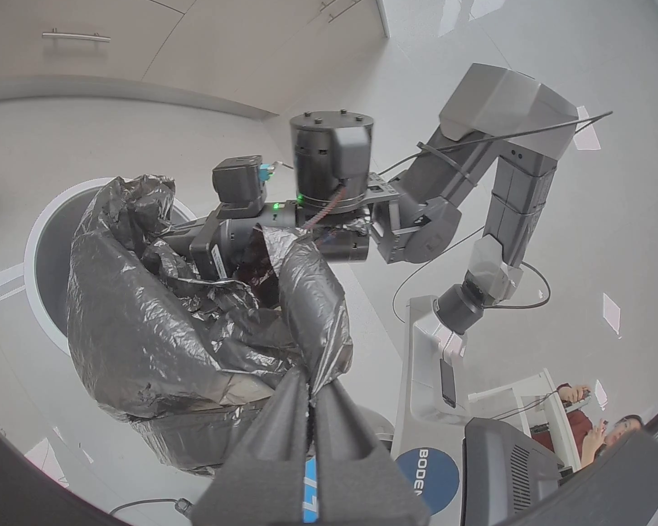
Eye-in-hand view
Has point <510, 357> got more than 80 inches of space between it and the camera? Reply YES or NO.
NO
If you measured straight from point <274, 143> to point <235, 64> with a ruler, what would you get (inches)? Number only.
23.9
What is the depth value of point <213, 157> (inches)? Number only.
28.4
